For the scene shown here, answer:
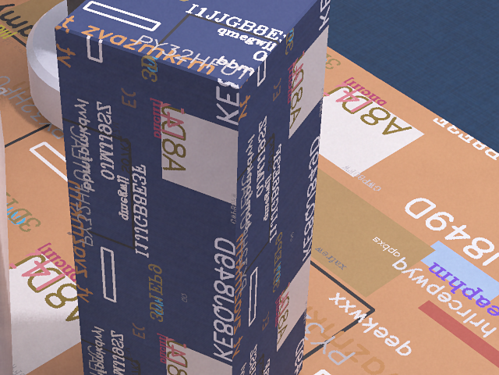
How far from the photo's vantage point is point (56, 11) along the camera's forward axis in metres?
0.78

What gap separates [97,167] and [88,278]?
0.204 feet

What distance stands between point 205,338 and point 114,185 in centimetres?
7.4

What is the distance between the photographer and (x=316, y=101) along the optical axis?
0.51 metres

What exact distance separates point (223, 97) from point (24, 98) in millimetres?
358

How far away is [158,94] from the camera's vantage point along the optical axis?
453 mm

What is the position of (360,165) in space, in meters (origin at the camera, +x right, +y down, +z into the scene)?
(0.062, -0.012, 0.737)

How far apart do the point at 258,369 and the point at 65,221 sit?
0.593ft

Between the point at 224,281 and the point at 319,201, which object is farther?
the point at 319,201

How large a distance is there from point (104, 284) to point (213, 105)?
11.9 cm

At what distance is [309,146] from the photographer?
52.2 centimetres

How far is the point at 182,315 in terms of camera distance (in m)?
0.52

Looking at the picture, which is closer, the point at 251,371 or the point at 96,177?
the point at 96,177

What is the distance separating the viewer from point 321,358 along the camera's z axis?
24.72 inches

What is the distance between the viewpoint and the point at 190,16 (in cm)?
46.4

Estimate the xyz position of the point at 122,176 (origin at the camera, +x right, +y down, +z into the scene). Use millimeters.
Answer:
(-47, -4, 487)

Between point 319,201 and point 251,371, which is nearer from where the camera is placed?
point 251,371

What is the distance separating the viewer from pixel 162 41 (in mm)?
452

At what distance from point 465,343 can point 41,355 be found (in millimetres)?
202

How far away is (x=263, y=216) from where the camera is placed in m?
0.50

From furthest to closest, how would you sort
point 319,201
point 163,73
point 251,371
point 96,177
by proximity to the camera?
point 319,201, point 251,371, point 96,177, point 163,73

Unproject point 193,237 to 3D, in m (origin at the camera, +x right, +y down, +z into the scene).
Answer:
(-0.021, 0.018, 0.488)

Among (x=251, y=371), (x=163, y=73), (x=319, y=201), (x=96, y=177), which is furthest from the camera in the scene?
(x=319, y=201)
